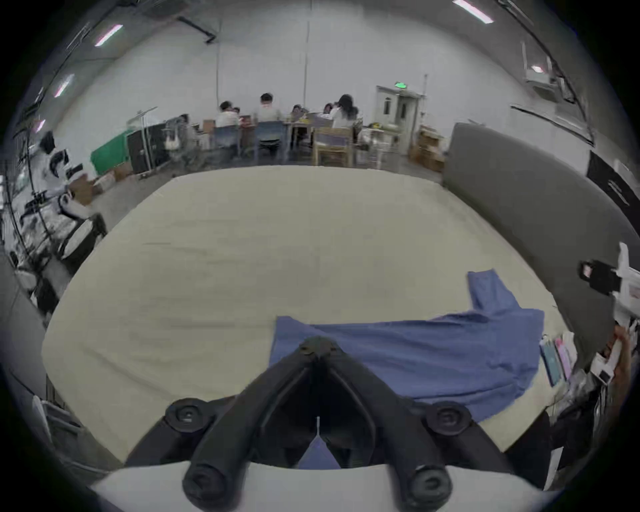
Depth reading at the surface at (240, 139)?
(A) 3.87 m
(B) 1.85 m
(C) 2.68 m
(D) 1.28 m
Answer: (C)
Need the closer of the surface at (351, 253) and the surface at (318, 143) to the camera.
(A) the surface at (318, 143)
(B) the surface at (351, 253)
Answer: (B)
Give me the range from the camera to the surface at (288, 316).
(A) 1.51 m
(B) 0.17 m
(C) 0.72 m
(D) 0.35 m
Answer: (D)
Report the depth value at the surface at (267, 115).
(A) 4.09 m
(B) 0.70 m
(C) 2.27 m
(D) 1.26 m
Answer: (C)
